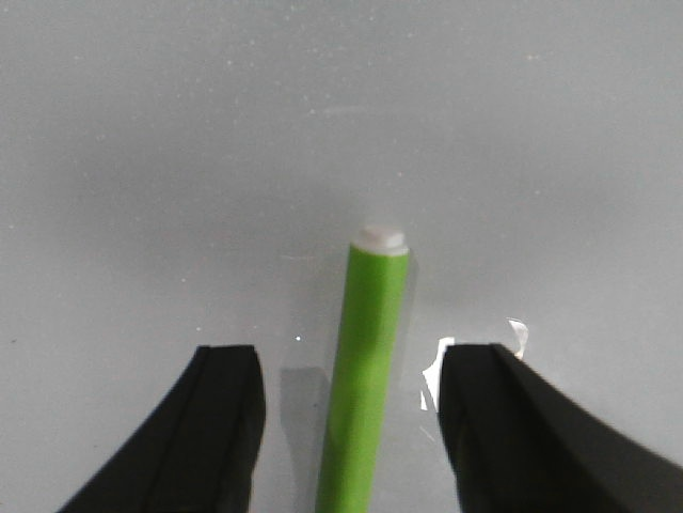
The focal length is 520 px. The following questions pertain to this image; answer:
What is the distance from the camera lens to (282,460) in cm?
16.4

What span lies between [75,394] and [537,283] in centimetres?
14.3

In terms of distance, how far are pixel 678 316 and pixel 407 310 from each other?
0.073m

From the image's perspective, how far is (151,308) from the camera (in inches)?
6.21

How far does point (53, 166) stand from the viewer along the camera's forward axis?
15.2 cm

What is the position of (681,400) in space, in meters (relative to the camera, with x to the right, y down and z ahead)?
(0.096, 0.044, 0.148)

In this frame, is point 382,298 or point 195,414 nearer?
point 195,414

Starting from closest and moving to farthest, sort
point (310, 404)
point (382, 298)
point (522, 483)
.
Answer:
point (522, 483), point (382, 298), point (310, 404)

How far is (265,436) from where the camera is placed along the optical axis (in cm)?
16.3

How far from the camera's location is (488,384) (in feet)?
0.317

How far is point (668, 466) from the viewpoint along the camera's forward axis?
0.231 feet

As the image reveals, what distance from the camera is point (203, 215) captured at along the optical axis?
15.1cm

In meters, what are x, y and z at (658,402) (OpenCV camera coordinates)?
(0.090, 0.044, 0.149)

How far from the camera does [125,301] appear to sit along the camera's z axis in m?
0.158

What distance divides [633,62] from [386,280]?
82 mm

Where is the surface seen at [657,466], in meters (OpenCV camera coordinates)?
(0.043, 0.030, 0.070)

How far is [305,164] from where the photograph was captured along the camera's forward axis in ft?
0.477

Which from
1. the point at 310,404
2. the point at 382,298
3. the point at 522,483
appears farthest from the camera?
the point at 310,404

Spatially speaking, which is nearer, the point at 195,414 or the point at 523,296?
the point at 195,414

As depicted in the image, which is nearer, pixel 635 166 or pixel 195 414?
pixel 195 414

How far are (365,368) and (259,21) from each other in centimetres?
9.6

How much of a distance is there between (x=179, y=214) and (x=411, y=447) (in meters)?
0.097

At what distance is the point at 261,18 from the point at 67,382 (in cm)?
12.3
